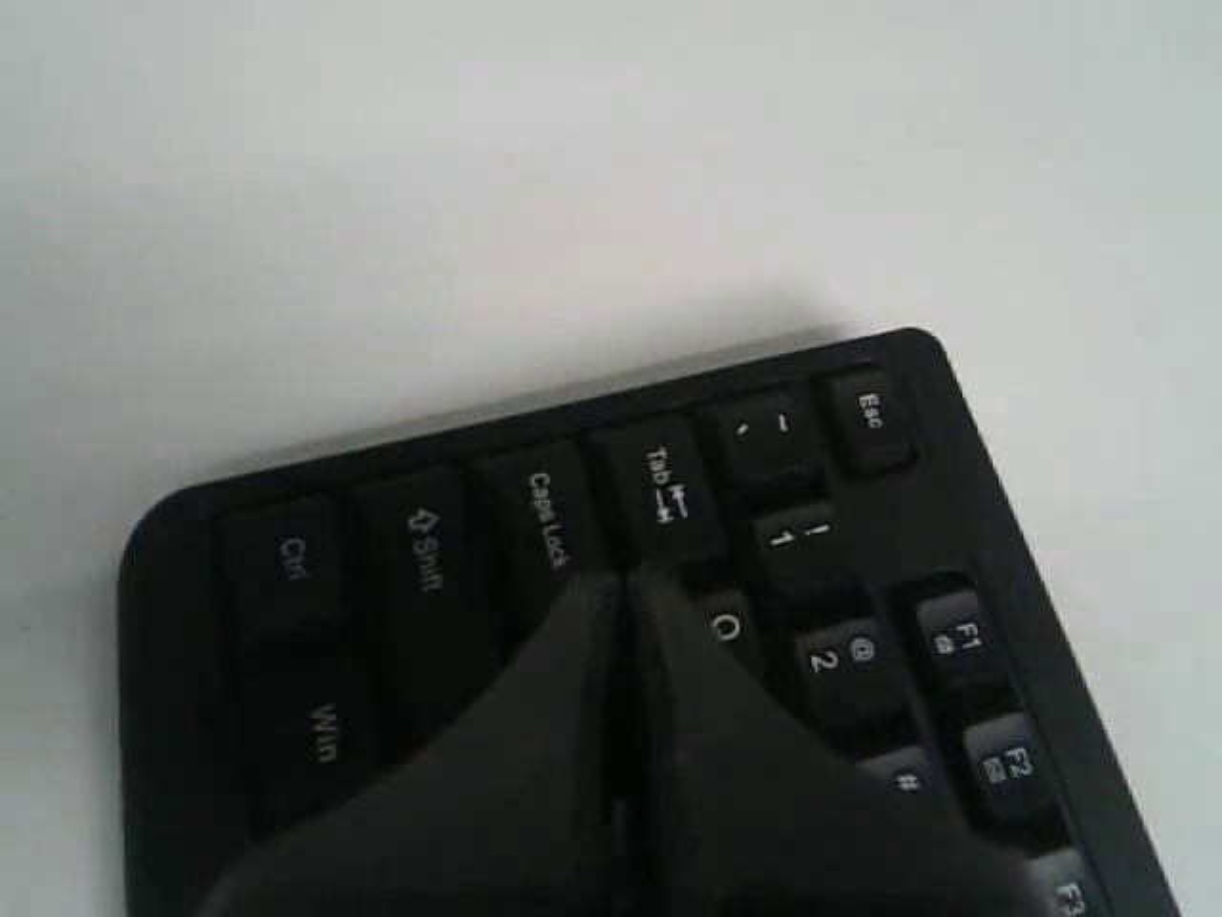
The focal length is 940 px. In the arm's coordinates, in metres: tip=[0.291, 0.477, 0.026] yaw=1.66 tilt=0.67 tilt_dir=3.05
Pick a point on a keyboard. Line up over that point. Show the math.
Keyboard: pixel (478, 533)
Going straight down, the gripper lands at: (583, 689)
Offset right in the picture ≈ -0.018 m
Offset up in the picture ≈ 0.023 m
Picture right, in the arm's axes = (cos(yaw), sin(yaw)) = (cos(1.66), sin(1.66)) = (-0.089, 0.996)
Picture up, in the arm's axes = (-sin(yaw), cos(yaw)) = (-0.996, -0.089)
Move = offset right × picture right + offset up × picture up = -0.018 × (-0.089, 0.996) + 0.023 × (-0.996, -0.089) = (-0.021, -0.020) m
New position = tip + move = (0.291, 0.477) + (-0.021, -0.020) = (0.270, 0.457) m
Distance to move = √((-0.021)² + (-0.020)²) = 0.029 m
Lined up before the move (within 0.02 m)? 0.029 ≥ 0.02, so no
